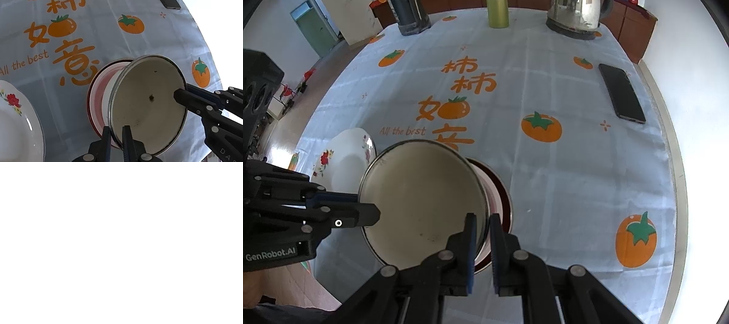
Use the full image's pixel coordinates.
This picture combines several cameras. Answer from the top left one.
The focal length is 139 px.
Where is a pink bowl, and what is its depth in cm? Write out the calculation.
Position in the image: (101, 94)
Edges: (90, 123), (116, 60)
Apparent size = sqrt((116 - 90)^2 + (123 - 60)^2) = 68 px
Physical size: about 8.9 cm
Distance from the camera = focal length * physical size / apparent size = 139 * 8.9 / 68 = 18.2 cm
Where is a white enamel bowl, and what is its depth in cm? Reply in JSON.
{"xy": [147, 106], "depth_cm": 17.1}
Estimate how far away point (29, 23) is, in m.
0.21
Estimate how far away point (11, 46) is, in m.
0.20
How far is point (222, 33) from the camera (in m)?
0.96
